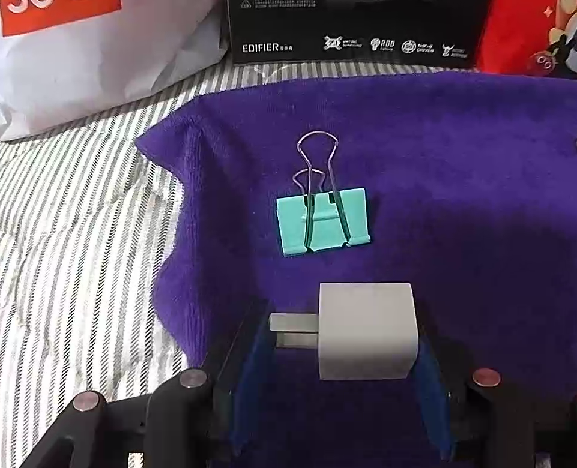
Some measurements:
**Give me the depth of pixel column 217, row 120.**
188 mm

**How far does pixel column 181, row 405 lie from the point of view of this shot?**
72 mm

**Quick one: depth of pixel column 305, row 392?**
136 mm

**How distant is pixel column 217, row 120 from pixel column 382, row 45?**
162 mm

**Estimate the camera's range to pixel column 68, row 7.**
154 mm

